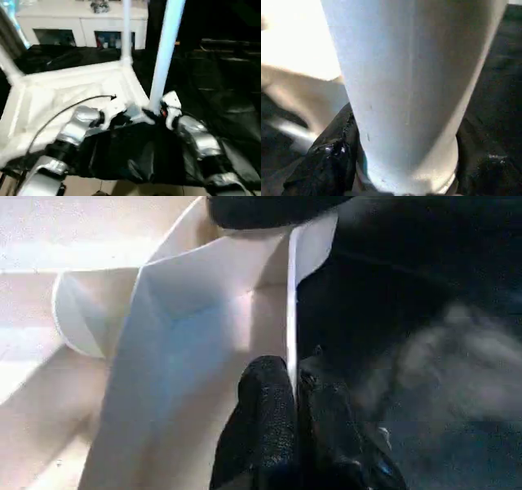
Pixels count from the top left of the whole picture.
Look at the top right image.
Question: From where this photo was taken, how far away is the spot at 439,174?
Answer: Around 75 millimetres.

